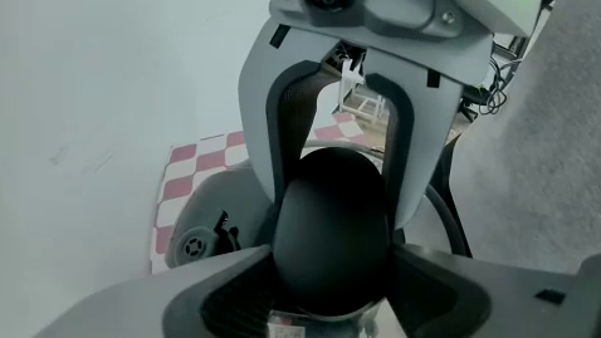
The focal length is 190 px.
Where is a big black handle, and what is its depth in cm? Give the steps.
Pixel: (327, 226)
Edges: (276, 224), (390, 241)
Apparent size = sqrt((390 - 276)^2 + (241 - 224)^2) = 115 px
Physical size: about 5.5 cm
Depth = focal length * physical size / apparent size = 190 * 5.5 / 115 = 9.1 cm
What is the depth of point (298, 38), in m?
0.096
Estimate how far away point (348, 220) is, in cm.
8.8
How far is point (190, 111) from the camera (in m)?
0.518
